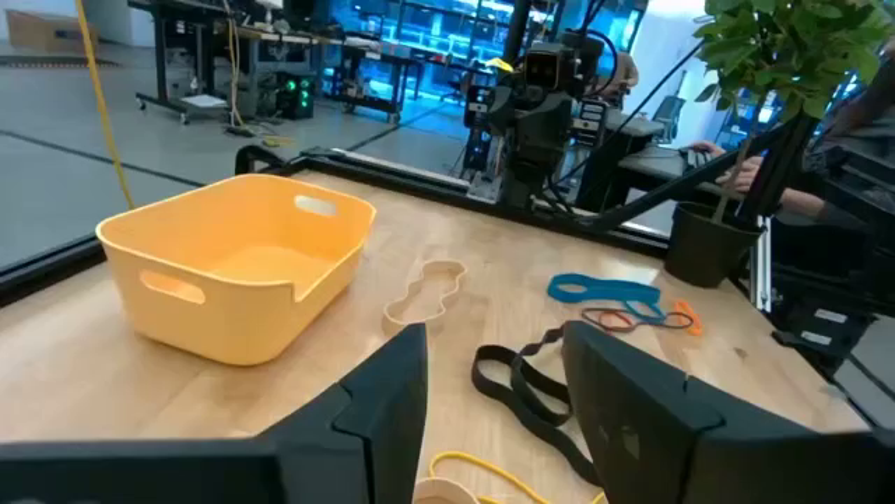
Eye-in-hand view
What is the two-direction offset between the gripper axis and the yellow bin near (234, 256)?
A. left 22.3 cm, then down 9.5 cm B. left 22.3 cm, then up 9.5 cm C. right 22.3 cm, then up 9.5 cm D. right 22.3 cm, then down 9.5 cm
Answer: A. left 22.3 cm, then down 9.5 cm
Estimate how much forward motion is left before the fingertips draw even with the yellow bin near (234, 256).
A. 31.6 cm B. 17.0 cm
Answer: A. 31.6 cm
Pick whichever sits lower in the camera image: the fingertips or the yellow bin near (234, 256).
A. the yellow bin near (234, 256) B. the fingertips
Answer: B. the fingertips
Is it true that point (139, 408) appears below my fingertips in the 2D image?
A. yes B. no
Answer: A. yes
